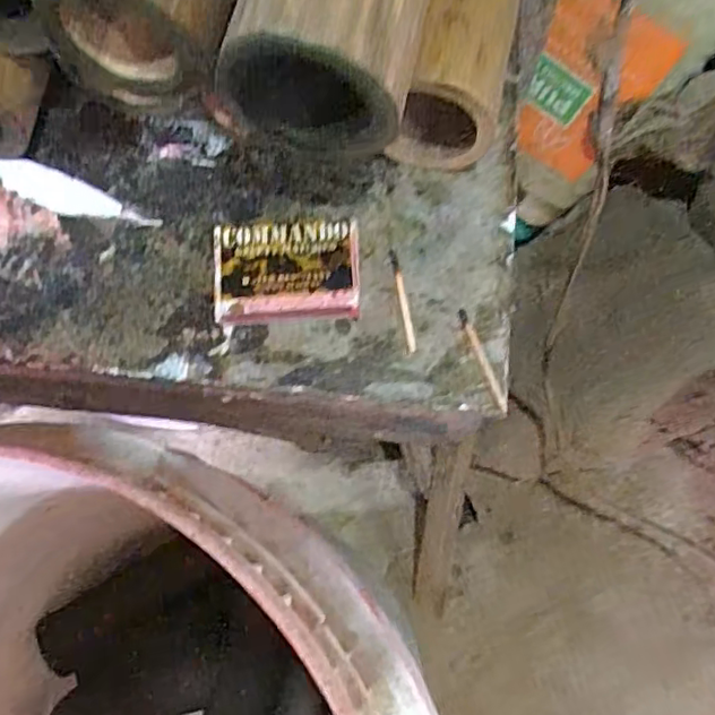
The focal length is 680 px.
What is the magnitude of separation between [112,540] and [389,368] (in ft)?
1.445

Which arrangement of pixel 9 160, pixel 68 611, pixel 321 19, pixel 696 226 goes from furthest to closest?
pixel 68 611
pixel 696 226
pixel 9 160
pixel 321 19

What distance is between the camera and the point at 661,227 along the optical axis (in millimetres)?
551

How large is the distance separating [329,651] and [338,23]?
214mm

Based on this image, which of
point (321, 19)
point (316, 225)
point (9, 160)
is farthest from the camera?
point (9, 160)

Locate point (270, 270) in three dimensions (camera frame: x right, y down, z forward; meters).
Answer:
(-0.032, -0.032, 0.251)

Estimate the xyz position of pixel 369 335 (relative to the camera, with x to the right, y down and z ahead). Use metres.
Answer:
(0.005, -0.008, 0.258)

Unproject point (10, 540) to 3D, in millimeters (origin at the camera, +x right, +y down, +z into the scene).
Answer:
(-293, 154, 571)

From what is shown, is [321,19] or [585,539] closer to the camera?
[321,19]

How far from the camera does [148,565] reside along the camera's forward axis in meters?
0.608

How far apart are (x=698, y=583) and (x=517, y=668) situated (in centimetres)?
18.1

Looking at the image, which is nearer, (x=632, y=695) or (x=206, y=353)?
(x=206, y=353)

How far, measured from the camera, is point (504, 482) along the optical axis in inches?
26.16

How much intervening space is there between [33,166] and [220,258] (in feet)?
0.333

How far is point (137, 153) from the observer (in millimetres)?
286

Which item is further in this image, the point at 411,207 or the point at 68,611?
the point at 68,611

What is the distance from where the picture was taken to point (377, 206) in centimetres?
27.5

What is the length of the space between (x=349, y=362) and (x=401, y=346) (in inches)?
0.81

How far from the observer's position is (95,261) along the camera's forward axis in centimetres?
27.3

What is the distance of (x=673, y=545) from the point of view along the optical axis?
0.592m

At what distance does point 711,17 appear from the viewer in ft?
1.572

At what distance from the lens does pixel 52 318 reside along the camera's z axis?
0.267m

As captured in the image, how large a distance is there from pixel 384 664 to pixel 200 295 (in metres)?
0.171
